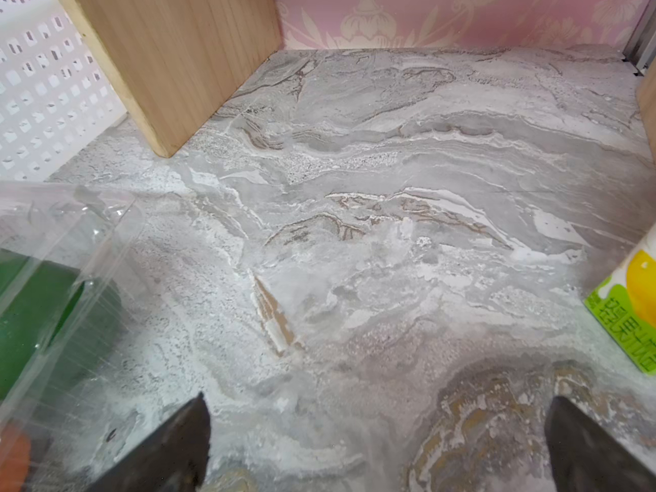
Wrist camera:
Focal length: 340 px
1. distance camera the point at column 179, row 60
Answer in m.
0.278 metres.
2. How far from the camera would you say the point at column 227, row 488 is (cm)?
16.2 centimetres.
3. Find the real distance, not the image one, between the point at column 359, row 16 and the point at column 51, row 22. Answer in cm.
27.2 centimetres.
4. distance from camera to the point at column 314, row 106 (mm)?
319 millimetres.
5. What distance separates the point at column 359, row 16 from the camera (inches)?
14.5 inches.
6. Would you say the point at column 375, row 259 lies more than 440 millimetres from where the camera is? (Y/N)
N.
